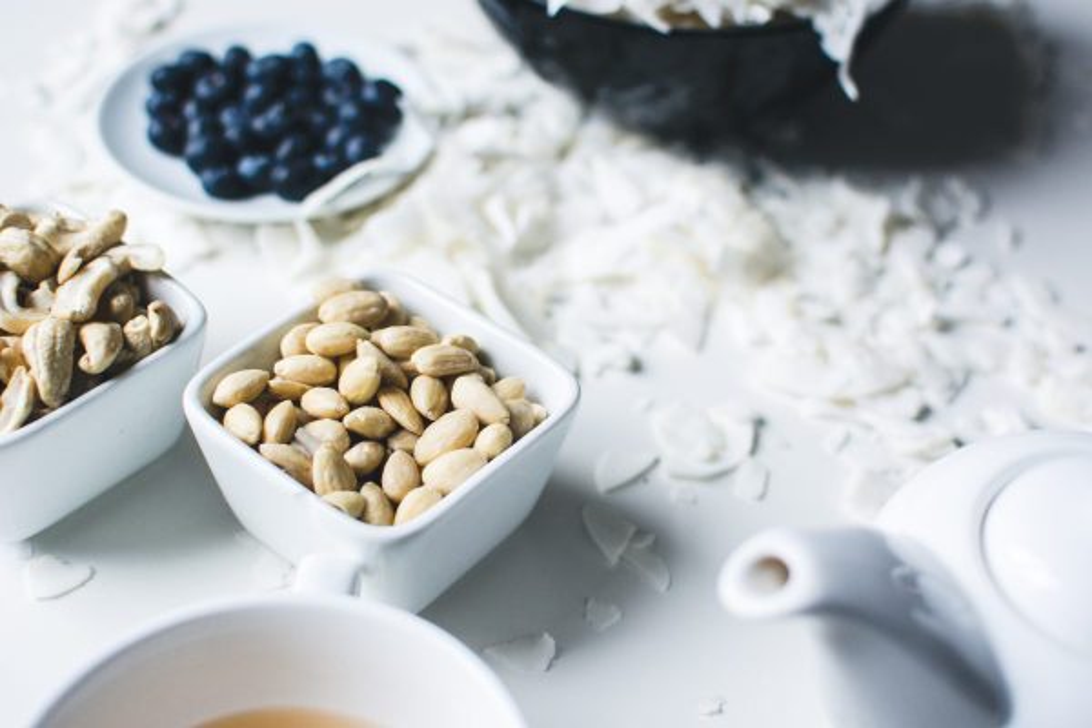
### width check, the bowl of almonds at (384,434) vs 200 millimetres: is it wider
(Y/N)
N

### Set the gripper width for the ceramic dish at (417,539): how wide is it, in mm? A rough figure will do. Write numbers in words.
ninety-two millimetres

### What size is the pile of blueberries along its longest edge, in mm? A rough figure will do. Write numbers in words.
ninety-one millimetres

